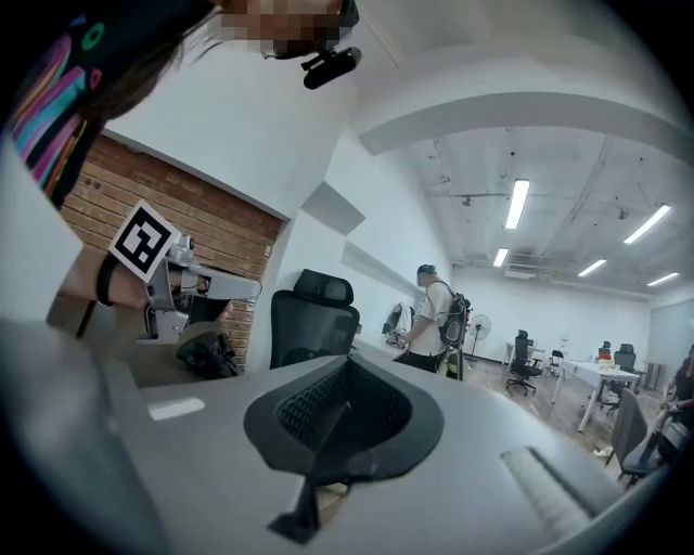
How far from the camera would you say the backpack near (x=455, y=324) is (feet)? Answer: 3.5
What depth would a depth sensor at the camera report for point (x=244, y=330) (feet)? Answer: 2.8
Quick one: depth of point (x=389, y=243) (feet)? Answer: 5.6
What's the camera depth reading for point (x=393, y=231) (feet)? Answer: 5.8
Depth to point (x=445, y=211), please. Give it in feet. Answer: 9.3
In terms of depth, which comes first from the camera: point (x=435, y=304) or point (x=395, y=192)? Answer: point (x=435, y=304)
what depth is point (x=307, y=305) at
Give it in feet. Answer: 2.8
